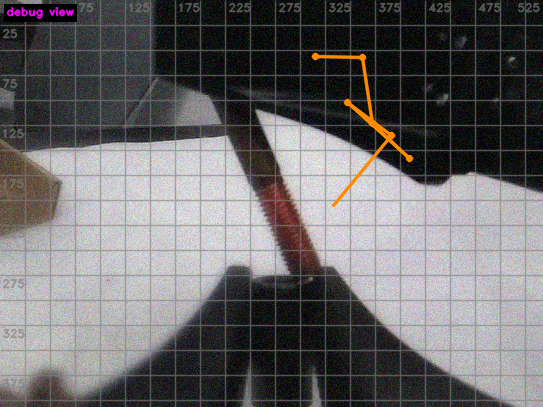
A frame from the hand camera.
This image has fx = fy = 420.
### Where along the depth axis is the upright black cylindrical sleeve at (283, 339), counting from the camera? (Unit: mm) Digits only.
102

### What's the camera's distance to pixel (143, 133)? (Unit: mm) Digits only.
653

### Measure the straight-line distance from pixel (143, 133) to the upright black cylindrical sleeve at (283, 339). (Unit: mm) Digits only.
598

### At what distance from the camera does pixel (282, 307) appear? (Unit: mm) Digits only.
103

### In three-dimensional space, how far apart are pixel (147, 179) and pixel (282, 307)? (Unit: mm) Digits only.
448

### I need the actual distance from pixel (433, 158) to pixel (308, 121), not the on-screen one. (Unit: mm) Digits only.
28

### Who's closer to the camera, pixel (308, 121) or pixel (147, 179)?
pixel (308, 121)

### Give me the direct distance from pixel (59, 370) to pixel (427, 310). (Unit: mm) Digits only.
351

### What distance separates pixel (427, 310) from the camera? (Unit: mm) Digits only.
448

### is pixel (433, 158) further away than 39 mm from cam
Yes

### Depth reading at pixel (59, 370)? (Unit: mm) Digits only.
262

